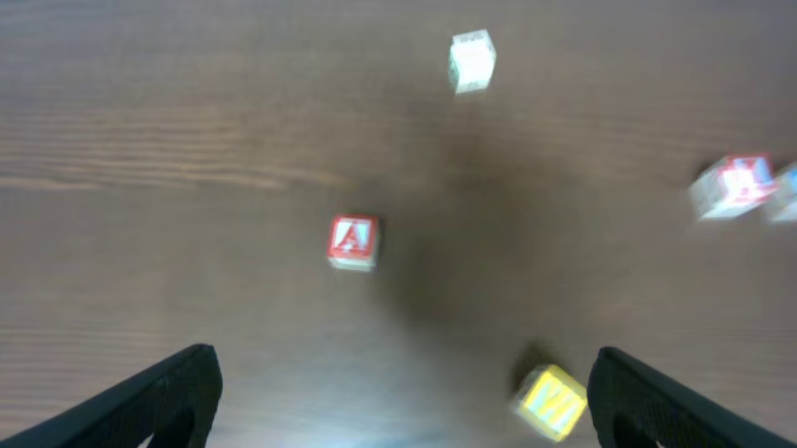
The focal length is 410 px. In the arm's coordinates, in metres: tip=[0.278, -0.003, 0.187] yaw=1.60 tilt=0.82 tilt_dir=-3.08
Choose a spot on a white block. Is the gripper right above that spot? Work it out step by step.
White block: pixel (776, 204)
Where the gripper would land: (407, 374)
Gap right in the image ≈ 0.282 m
Gap up in the image ≈ 0.125 m
Image right, in the arm's axes = (cos(yaw), sin(yaw)) = (cos(1.60), sin(1.60)) = (-0.029, 1.000)
Image up, in the arm's axes = (-sin(yaw), cos(yaw)) = (-1.000, -0.029)
Move = gap right × image right + gap up × image up = 0.282 × (-0.029, 1.000) + 0.125 × (-1.000, -0.029) = (-0.133, 0.278) m
New position = tip + move = (0.278, -0.003) + (-0.133, 0.278) = (0.145, 0.275) m
Distance to move = √((-0.133)² + 0.278²) = 0.308 m
Lined up (within 0.02 m)? 0.308 ≥ 0.02, so no
